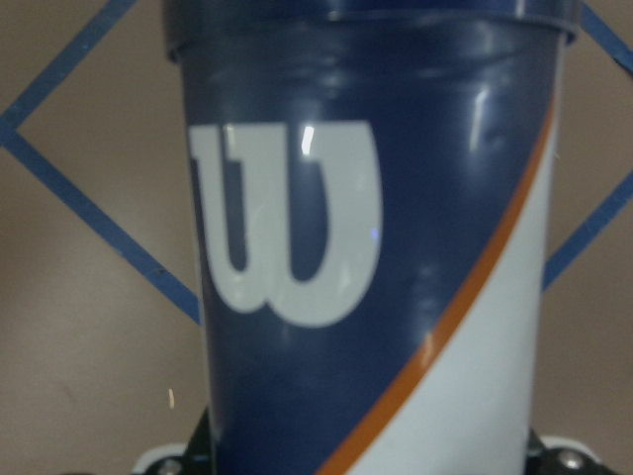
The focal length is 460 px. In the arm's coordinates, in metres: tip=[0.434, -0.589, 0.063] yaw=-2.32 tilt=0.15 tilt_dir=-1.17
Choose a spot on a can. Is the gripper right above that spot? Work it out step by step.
Can: at (372, 138)
Spot straight below the gripper: (335, 359)
Gap right in the image ~ -0.005 m, after correcting for the viewing angle (in raw pixels, the point is right of the landing spot)
Gap up in the image ~ 0.072 m
Image right, in the arm's axes = (cos(yaw), sin(yaw)) = (cos(-2.32), sin(-2.32)) = (-0.681, -0.732)
Image up, in the arm's axes = (-sin(yaw), cos(yaw)) = (0.732, -0.681)
Move = gap right * image right + gap up * image up = -0.005 * (-0.681, -0.732) + 0.072 * (0.732, -0.681) = (0.056, -0.045) m
New position = tip + move = (0.434, -0.589) + (0.056, -0.045) = (0.490, -0.634) m
Length of the move = sqrt(0.056**2 + (-0.045)**2) = 0.072 m
Lined up (within 0.02 m)? 0.072 >= 0.02, so no
